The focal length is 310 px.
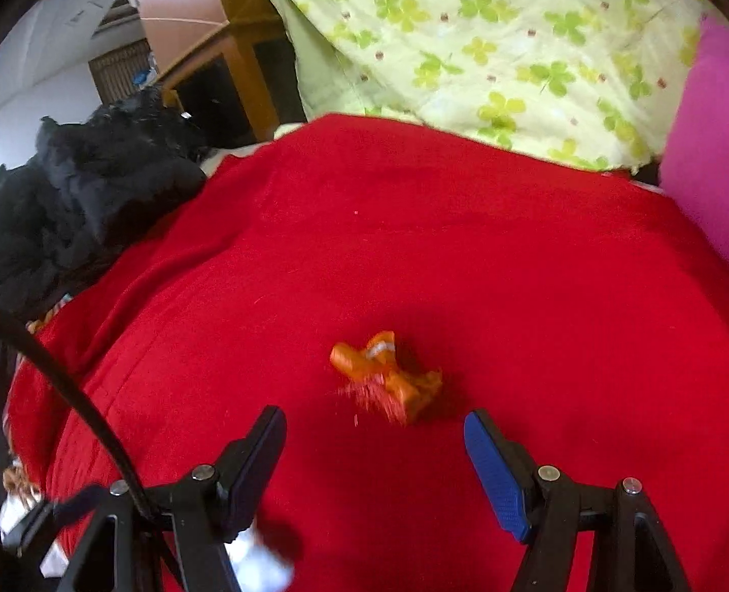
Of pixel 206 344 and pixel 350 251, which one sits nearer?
pixel 206 344

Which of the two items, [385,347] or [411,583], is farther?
[385,347]

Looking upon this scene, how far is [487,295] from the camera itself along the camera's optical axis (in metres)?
0.233

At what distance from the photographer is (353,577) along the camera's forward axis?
0.376 feet

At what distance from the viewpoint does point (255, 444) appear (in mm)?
85

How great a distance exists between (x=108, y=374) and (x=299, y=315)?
286mm

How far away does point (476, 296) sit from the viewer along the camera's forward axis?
0.772 feet

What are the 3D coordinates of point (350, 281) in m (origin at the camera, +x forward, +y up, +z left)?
(0.287, 0.013, 0.013)

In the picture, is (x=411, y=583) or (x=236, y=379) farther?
(x=236, y=379)

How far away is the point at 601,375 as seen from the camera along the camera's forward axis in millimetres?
157

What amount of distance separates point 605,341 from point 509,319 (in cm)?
7.8

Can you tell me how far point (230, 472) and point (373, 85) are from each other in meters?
0.812

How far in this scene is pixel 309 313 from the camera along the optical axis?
271 millimetres

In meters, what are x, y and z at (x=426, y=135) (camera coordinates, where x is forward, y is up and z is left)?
(0.439, 0.256, -0.096)

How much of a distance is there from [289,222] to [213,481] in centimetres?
37.9

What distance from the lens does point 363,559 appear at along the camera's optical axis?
12.2cm

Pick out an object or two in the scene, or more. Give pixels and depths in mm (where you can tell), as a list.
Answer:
- crumpled orange wrapper (388, 374): 179 mm
- white wrapper (261, 572): 102 mm
- black cable (63, 374)

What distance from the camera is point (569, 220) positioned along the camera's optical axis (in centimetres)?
27.6
